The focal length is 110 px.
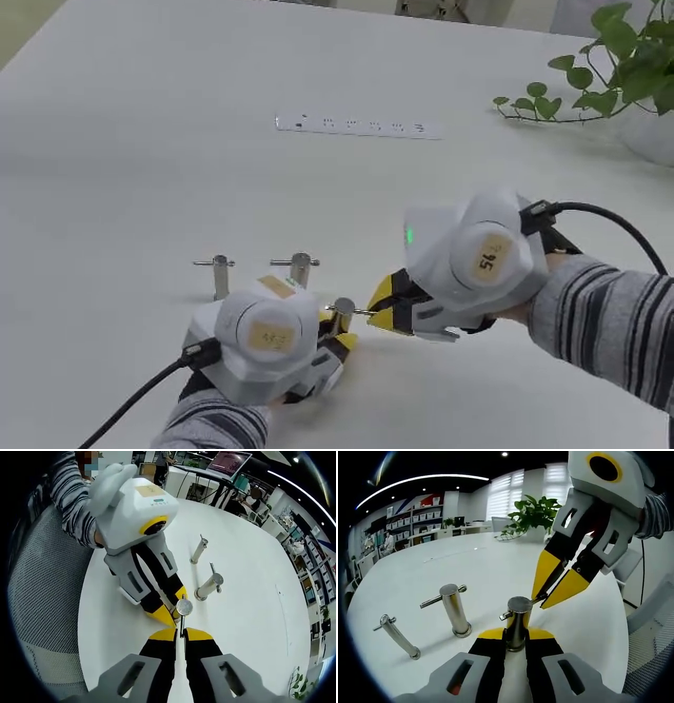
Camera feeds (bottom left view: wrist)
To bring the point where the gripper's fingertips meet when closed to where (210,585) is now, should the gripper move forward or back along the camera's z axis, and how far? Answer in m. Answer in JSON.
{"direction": "forward", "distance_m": 0.034}

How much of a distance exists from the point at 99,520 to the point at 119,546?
1.29 inches

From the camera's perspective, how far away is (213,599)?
8.16 inches

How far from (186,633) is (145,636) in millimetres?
84

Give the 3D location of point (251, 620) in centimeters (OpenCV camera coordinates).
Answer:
(17.8, 9.7, 20.2)

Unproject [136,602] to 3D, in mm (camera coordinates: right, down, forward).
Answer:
(-44, 26, 119)

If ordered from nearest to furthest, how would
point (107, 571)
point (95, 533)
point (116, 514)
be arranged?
1. point (116, 514)
2. point (95, 533)
3. point (107, 571)

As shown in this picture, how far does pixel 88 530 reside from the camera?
96 mm

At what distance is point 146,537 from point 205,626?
0.550 feet

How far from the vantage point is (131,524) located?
67 mm

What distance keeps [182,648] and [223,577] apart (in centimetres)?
17.6

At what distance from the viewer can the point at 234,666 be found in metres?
0.042

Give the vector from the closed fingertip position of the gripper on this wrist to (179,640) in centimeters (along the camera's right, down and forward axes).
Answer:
(0.4, 3.6, 3.4)

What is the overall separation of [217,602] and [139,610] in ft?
0.484

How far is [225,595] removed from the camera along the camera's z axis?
0.218m

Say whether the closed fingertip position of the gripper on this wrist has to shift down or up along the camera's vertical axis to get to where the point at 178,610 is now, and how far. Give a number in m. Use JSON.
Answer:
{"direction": "up", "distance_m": 0.028}

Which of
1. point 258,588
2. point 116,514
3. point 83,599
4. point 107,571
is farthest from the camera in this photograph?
point 258,588

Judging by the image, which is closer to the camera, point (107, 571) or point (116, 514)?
point (116, 514)

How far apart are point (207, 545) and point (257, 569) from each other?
0.200 metres

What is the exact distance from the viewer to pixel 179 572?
0.219 metres

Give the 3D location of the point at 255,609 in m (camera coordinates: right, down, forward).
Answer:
(0.202, 0.077, 0.219)

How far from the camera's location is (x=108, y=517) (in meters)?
0.067

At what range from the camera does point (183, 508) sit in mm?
366

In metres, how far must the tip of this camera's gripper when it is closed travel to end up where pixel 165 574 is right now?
0.074

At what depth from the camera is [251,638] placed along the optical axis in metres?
0.180

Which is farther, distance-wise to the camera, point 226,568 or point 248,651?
point 226,568

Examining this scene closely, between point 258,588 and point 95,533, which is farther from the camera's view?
point 258,588
